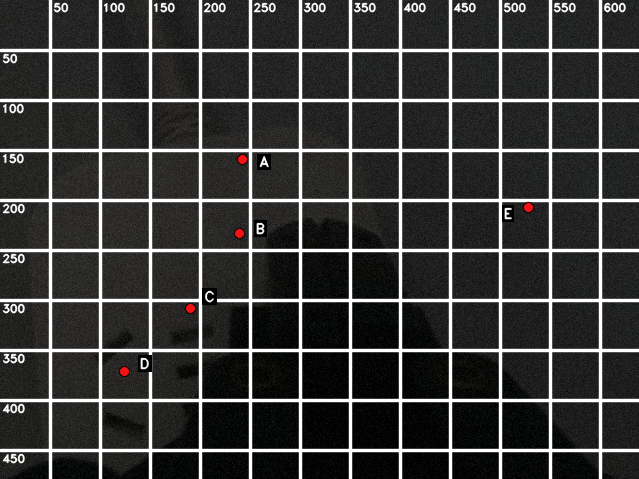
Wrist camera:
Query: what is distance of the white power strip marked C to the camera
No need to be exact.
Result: Roughly 111 millimetres.
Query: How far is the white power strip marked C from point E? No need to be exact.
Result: Roughly 93 millimetres.
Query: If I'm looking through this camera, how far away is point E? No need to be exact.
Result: Roughly 162 millimetres.
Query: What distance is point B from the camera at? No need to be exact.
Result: Roughly 116 millimetres.
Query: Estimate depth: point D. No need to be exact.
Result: Roughly 106 millimetres.
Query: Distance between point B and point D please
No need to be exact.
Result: Roughly 32 millimetres.
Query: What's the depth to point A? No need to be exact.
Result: Roughly 122 millimetres.
